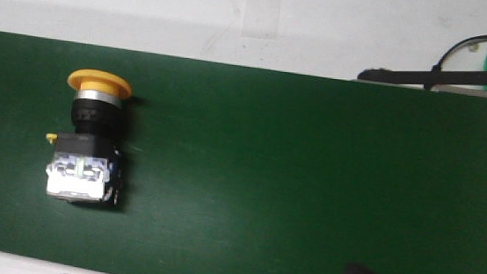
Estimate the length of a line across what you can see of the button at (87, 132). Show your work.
Physical span ≈ 7.7 cm
Edge pixels: (80, 201), (94, 69)
Apparent span = √((94 - 80)² + (201 - 69)²) = 133 px
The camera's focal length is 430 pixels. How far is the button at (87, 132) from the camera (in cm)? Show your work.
Depth = focal length · physical span / apparent span = 430 · 7.7 / 133 = 24.9 cm
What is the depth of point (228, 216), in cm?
26.4
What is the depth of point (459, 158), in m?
0.263
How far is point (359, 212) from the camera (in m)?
0.258
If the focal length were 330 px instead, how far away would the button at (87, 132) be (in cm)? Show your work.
Depth = focal length · physical span / apparent span = 330 · 7.7 / 133 = 19.1 cm
